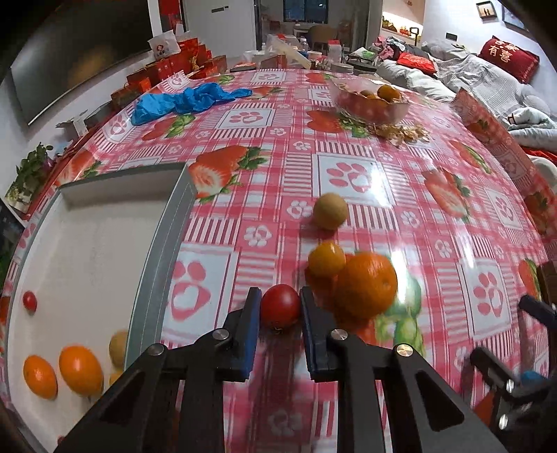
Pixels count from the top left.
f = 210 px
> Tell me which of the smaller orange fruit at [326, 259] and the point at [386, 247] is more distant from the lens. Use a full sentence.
For the smaller orange fruit at [326, 259] versus the point at [386, 247], the deeper object is the point at [386, 247].
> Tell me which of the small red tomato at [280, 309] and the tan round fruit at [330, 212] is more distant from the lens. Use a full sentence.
For the small red tomato at [280, 309] versus the tan round fruit at [330, 212], the deeper object is the tan round fruit.
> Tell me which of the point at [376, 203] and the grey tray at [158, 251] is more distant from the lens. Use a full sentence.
For the point at [376, 203] versus the grey tray at [158, 251], the deeper object is the point at [376, 203].
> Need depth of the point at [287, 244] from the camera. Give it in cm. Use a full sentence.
The point at [287, 244] sits 15.3 cm from the camera.
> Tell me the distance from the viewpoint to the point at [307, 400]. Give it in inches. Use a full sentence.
In this image, the depth of the point at [307, 400] is roughly 3.8 in.
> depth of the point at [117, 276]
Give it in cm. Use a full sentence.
The distance from the camera to the point at [117, 276] is 13.4 cm.
